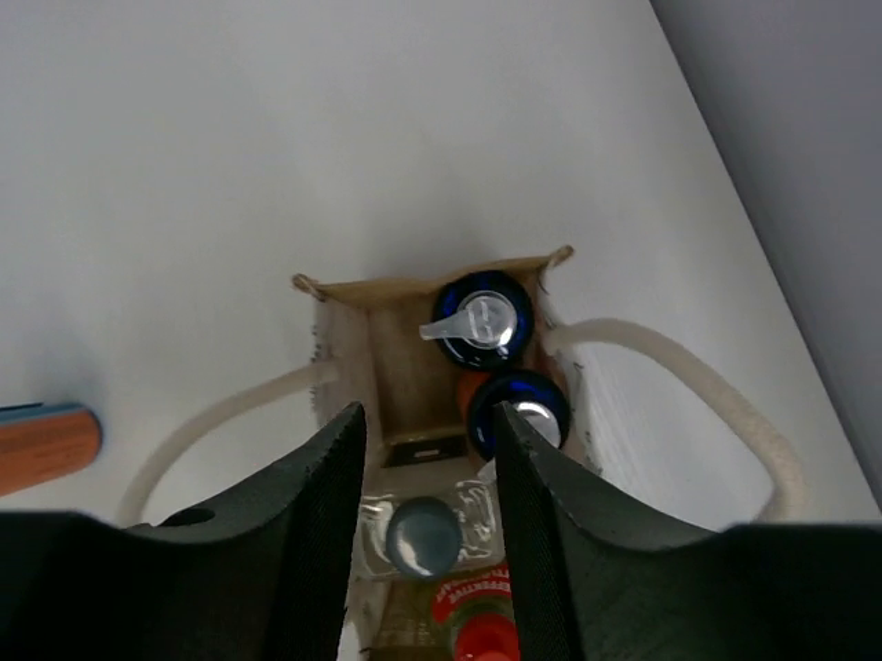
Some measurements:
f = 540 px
In camera coordinates, the blue-capped bottle seen at x=483, y=324 has a depth of 24.5 cm.
The physical width of the blue-capped bottle seen at x=483, y=324 comes out to 5.4 cm.
Going straight from the blue-capped bottle seen at x=483, y=324 to the red cap seen at x=488, y=636 covers 13.4 cm.
